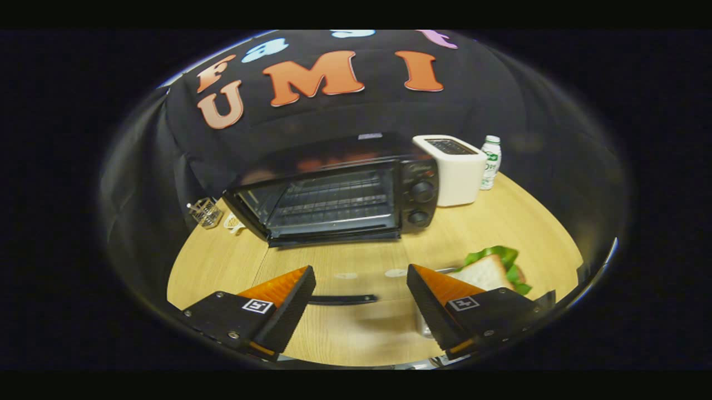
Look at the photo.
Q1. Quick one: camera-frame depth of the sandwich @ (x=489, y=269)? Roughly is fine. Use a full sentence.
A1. The sandwich @ (x=489, y=269) sits 0.16 m from the camera.

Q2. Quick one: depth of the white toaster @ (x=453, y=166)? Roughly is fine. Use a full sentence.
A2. The white toaster @ (x=453, y=166) sits 0.33 m from the camera.

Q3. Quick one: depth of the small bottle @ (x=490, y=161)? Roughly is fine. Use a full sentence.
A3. The small bottle @ (x=490, y=161) sits 0.37 m from the camera.

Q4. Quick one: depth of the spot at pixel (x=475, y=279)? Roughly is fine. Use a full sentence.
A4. The spot at pixel (x=475, y=279) sits 0.16 m from the camera.

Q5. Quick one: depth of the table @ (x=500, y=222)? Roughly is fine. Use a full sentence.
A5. The table @ (x=500, y=222) sits 0.36 m from the camera.

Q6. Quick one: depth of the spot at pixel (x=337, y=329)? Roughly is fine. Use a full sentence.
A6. The spot at pixel (x=337, y=329) sits 0.22 m from the camera.

